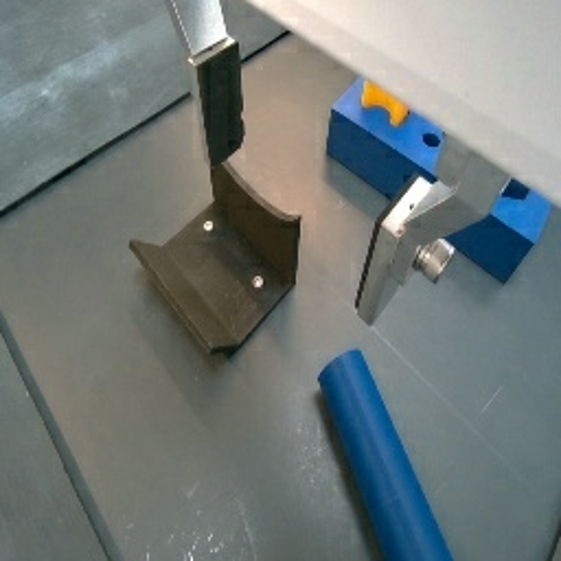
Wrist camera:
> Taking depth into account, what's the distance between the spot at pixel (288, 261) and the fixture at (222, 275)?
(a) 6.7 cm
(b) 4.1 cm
(a)
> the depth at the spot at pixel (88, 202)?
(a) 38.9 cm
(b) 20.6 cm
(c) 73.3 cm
(a)
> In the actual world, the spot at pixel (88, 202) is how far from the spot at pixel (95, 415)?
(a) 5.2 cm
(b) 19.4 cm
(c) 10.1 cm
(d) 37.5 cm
(b)
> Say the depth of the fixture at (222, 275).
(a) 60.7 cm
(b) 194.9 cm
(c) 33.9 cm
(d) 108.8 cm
(c)
